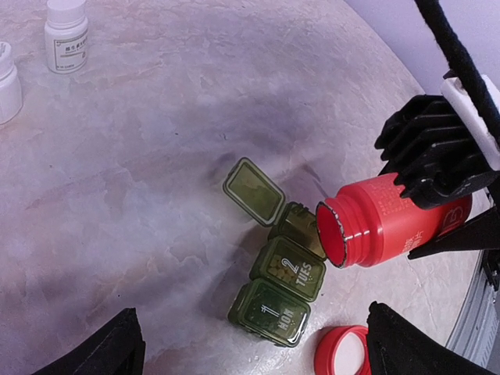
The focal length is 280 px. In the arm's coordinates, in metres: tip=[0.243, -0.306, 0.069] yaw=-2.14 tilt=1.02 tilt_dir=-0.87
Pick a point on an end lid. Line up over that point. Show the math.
End lid: at (65, 12)
Where the gripper would land: (207, 324)
Gap right in the picture ≈ -0.129 m
Gap up in the picture ≈ 0.161 m
Picture right, in the arm's axes = (cos(yaw), sin(yaw)) = (cos(-2.14), sin(-2.14)) = (-0.539, -0.842)
Picture up, in the arm's axes = (-sin(yaw), cos(yaw)) = (0.842, -0.539)
Move = gap right × picture right + gap up × picture up = -0.129 × (-0.539, -0.842) + 0.161 × (0.842, -0.539) = (0.205, 0.022) m
Goal = tip + move = (0.243, -0.306) + (0.205, 0.022) = (0.448, -0.284) m
Distance to move = √(0.205² + 0.022²) = 0.206 m
Lined up before moving (within 0.02 m)? 0.206 ≥ 0.02, so no
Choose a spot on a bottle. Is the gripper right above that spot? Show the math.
Bottle: at (369, 226)
Where the gripper would land: (207, 324)
Gap right in the picture ≈ 0.066 m
Gap up in the picture ≈ 0.046 m
Picture right, in the arm's axes = (cos(yaw), sin(yaw)) = (cos(-2.14), sin(-2.14)) = (-0.539, -0.842)
Picture up, in the arm's axes = (-sin(yaw), cos(yaw)) = (0.842, -0.539)
Move = gap right × picture right + gap up × picture up = 0.066 × (-0.539, -0.842) + 0.046 × (0.842, -0.539) = (0.003, -0.080) m
Goal = tip + move = (0.243, -0.306) + (0.003, -0.080) = (0.246, -0.386) m
Distance to move = √(0.003² + (-0.080)²) = 0.080 m
Lined up (within 0.02 m)? 0.080 ≥ 0.02, so no
